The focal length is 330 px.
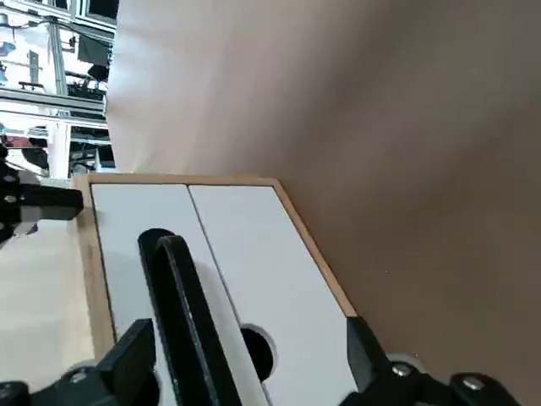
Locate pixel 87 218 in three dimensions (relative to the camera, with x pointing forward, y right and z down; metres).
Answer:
(0.239, -0.135, 0.010)

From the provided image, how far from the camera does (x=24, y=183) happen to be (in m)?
0.208

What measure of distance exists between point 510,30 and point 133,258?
28.5cm

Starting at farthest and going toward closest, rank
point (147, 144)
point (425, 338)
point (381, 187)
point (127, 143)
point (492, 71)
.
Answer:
1. point (127, 143)
2. point (147, 144)
3. point (381, 187)
4. point (425, 338)
5. point (492, 71)

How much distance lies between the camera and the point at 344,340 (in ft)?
0.880

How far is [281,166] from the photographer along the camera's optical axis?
1.244 ft

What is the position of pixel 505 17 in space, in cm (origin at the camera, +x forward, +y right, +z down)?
(19.7, 14.2, -11.3)

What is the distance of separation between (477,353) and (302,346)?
11.8cm

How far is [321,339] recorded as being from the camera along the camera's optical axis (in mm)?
259

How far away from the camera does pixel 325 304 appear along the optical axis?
0.286 meters

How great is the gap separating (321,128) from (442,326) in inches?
7.88

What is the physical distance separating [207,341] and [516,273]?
0.188 metres

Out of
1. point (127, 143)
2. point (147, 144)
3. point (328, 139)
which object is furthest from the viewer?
point (127, 143)

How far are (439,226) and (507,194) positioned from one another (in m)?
0.047

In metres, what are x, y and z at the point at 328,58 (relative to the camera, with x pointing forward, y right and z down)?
(0.316, 0.055, -0.141)

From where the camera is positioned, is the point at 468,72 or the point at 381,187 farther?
the point at 381,187

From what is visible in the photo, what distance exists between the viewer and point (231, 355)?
0.715ft

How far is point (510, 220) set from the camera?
19.7cm

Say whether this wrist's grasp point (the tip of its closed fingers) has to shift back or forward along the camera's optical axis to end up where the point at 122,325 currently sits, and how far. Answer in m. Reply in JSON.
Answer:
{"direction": "forward", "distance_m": 0.046}

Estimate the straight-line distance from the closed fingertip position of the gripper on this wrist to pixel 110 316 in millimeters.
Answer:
103

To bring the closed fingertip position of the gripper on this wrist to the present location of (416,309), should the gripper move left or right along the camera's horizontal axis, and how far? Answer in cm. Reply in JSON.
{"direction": "right", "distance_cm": 11.8}

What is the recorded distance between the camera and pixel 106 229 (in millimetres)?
241

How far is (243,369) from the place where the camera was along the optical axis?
0.215m

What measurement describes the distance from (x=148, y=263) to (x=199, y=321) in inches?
2.57

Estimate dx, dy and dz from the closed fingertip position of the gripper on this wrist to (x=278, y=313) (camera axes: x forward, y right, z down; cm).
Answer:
(10.3, 1.4, 3.1)

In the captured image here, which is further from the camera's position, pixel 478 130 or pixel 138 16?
pixel 138 16

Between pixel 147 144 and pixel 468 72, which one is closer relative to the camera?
pixel 468 72
